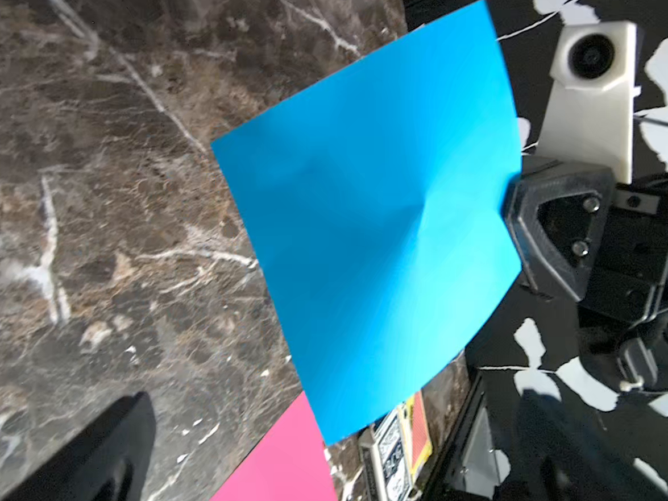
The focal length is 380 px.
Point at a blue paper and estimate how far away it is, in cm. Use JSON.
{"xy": [371, 172], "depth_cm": 11.9}
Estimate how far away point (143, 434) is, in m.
0.09
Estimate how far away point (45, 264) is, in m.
0.19
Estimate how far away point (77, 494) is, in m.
0.07
